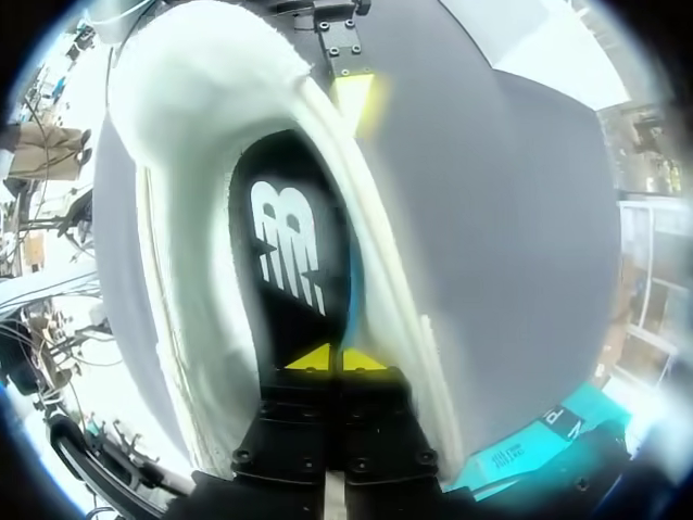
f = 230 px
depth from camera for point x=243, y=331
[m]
0.126 m

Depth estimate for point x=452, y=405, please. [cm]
15.9 cm

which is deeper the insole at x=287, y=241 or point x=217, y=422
point x=217, y=422

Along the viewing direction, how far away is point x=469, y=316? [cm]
14.7 cm

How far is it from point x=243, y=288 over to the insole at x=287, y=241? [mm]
40 mm

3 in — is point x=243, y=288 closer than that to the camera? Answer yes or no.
no

